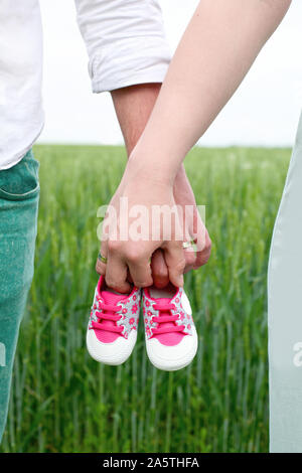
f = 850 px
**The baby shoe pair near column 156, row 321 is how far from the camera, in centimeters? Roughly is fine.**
Approx. 92 centimeters

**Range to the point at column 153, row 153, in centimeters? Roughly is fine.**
Approx. 81 centimeters

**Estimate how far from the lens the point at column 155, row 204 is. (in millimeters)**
Approx. 809 millimeters

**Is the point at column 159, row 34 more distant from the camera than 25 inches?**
Yes

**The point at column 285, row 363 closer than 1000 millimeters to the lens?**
Yes

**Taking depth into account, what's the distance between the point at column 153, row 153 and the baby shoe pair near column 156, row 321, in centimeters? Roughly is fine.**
Approx. 20 centimeters

